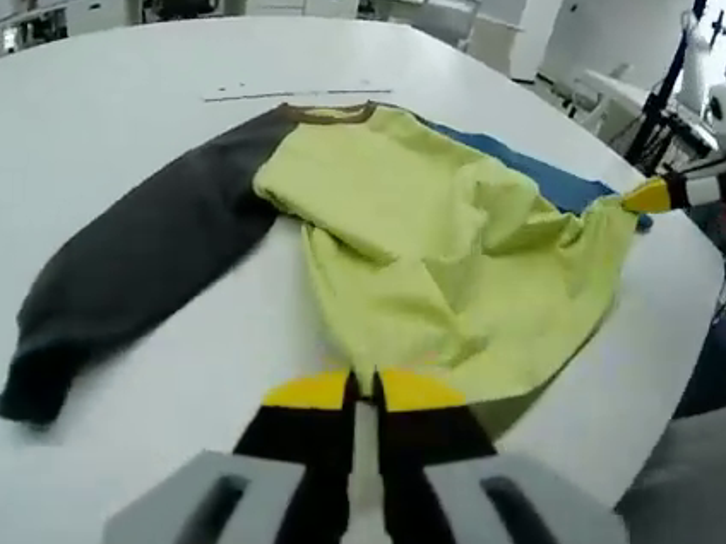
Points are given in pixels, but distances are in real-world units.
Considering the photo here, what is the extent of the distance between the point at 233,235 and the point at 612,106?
254.7 cm

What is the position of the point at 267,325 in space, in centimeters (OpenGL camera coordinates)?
(-5.9, -3.5, -22.2)

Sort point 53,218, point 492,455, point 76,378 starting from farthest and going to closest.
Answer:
point 53,218, point 76,378, point 492,455

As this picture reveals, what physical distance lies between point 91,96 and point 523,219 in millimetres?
582

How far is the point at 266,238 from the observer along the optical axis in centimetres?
26.9

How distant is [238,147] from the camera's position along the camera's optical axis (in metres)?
0.335

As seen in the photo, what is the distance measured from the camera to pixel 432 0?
83.77 inches

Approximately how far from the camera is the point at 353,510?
0.156m

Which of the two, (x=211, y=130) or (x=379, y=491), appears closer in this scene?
(x=379, y=491)

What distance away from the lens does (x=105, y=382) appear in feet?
0.548

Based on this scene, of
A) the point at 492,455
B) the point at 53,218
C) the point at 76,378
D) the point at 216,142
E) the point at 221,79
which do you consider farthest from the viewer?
the point at 221,79

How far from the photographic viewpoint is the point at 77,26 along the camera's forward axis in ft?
3.976

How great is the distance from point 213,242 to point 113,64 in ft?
1.743

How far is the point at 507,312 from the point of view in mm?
252

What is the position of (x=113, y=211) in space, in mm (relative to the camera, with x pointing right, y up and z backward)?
(-208, 43, -247)

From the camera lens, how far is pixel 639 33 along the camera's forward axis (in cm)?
276.5

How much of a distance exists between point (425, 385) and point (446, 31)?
2810 millimetres

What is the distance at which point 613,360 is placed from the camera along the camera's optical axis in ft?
0.819

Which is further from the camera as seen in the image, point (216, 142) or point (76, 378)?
point (216, 142)

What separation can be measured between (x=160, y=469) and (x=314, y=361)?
113 millimetres

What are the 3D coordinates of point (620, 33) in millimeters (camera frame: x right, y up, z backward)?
(3404, 2908, -2992)

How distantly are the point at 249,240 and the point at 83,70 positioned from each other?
561 millimetres

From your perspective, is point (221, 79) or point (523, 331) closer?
point (523, 331)
